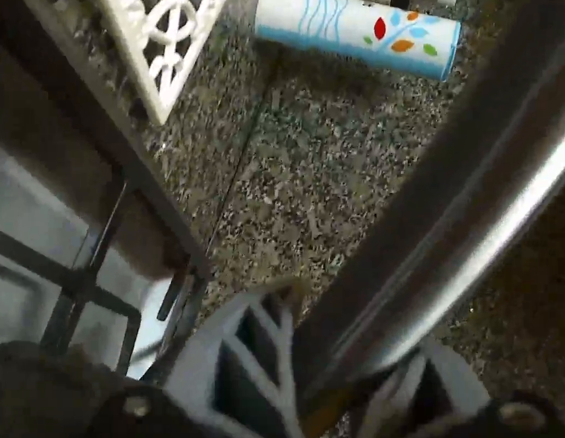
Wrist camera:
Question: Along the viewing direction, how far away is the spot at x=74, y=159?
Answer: 0.255 m

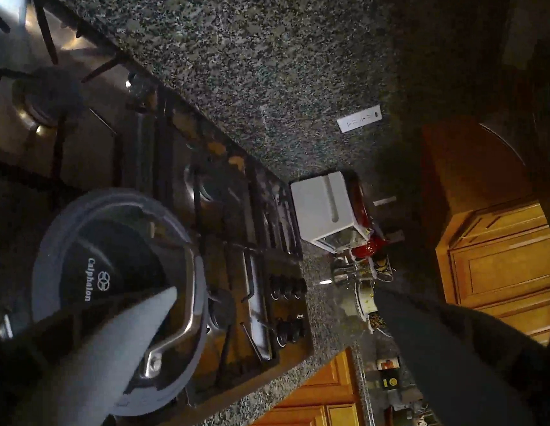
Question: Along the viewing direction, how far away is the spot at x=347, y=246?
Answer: 1.274 m

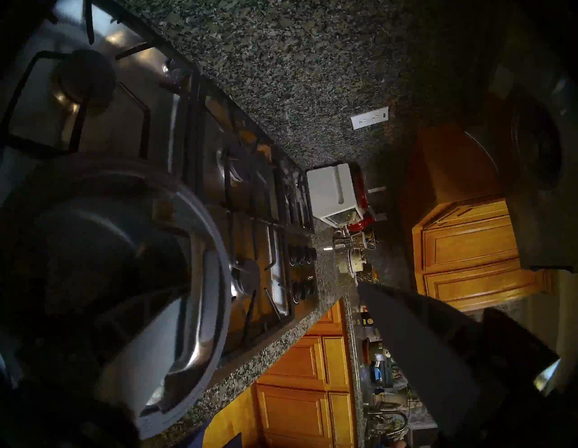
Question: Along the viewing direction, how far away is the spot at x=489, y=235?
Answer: 1.216 m

